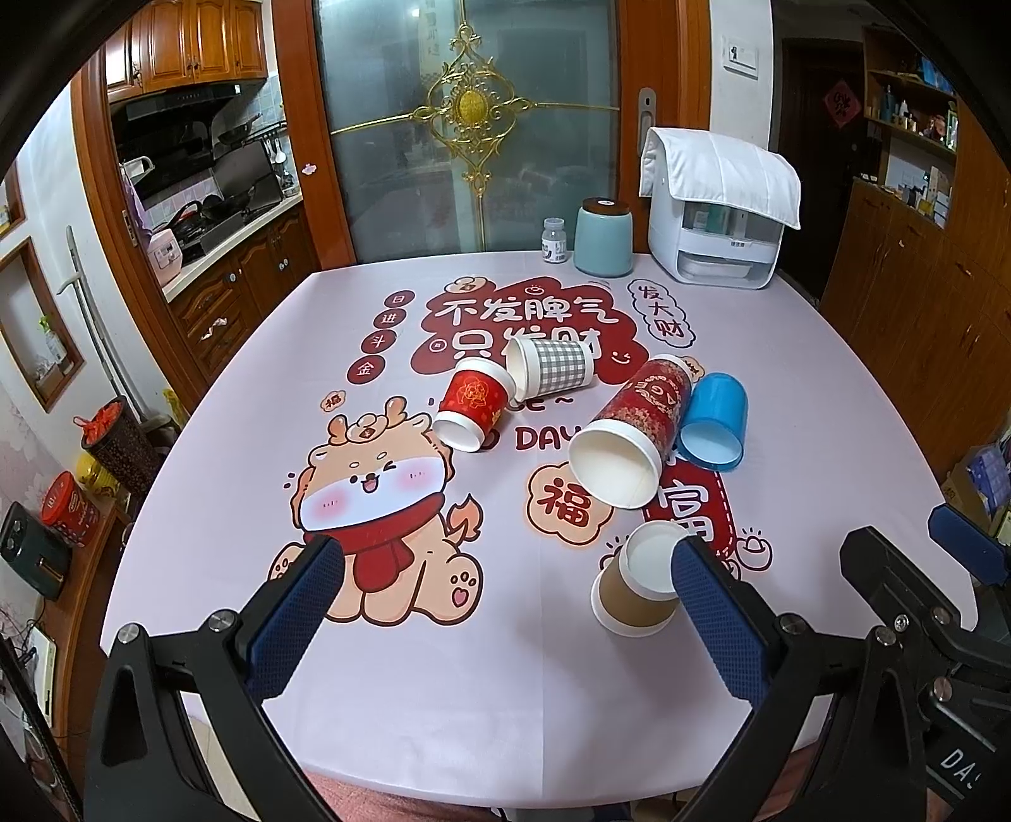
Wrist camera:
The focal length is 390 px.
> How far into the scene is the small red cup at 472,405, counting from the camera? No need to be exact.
Roughly 38 cm.
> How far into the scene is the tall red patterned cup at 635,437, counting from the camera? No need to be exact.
Roughly 30 cm.
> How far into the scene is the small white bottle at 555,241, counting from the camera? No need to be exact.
Roughly 69 cm.
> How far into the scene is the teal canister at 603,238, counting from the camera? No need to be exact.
Roughly 62 cm.
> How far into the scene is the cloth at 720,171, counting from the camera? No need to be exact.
Roughly 47 cm.
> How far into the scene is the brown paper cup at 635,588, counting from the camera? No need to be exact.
Roughly 22 cm.
